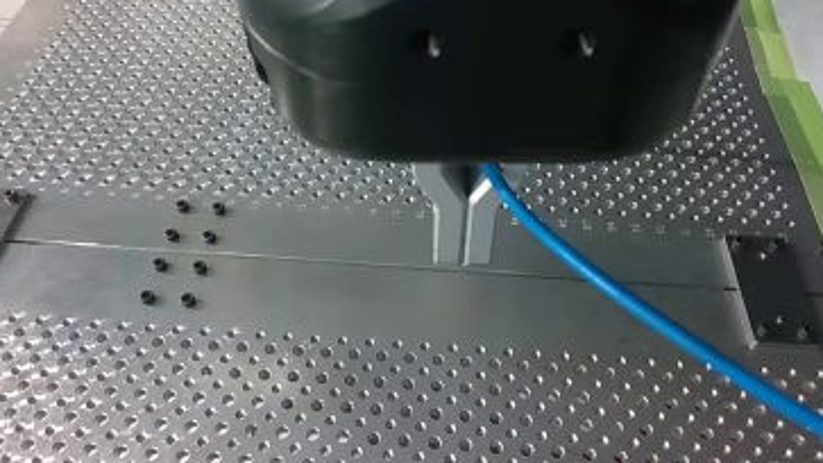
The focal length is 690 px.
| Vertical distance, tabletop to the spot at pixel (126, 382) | 0 millimeters. |
